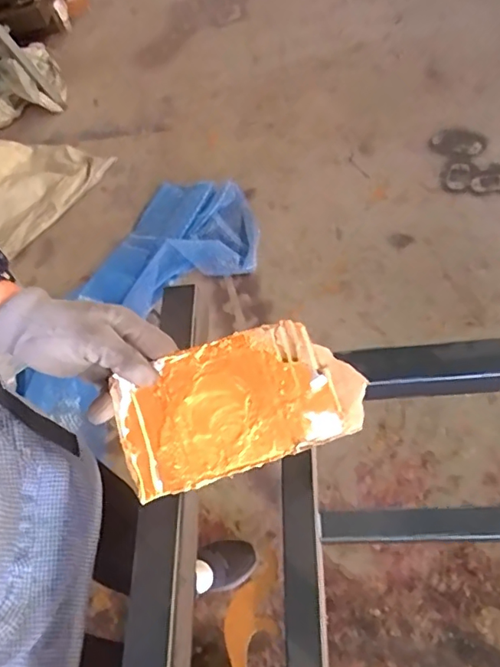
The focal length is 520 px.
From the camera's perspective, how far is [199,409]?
16.68 inches

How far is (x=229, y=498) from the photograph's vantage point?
4.015ft

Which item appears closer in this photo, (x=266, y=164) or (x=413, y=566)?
(x=413, y=566)

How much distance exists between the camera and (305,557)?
1.419 ft

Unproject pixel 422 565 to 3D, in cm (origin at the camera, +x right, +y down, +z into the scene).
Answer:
(36.3, 48.9, 109.0)

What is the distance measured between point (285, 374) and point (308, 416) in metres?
0.038

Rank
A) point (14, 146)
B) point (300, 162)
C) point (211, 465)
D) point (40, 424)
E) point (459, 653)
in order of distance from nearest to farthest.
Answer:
point (211, 465) < point (40, 424) < point (459, 653) < point (300, 162) < point (14, 146)

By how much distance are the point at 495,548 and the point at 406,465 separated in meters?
0.239

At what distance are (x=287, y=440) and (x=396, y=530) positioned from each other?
126mm

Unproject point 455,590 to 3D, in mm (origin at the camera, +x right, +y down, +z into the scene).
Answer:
(419, 523, 1052)

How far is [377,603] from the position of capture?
1.066 metres

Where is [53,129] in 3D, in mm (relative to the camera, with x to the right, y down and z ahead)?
(-899, -934, 2398)

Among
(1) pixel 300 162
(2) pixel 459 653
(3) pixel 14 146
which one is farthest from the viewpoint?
(3) pixel 14 146

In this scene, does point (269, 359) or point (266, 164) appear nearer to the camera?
point (269, 359)

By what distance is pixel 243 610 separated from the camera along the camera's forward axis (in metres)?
0.435

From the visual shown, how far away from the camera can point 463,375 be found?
0.487 metres

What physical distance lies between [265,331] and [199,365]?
0.204 ft

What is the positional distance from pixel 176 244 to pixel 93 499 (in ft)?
3.710

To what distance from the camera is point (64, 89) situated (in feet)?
8.018

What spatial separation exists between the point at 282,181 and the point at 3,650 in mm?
1655

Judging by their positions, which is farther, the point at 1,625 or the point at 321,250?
the point at 321,250

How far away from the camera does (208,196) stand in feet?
5.871

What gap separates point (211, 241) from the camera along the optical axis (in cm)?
165.9
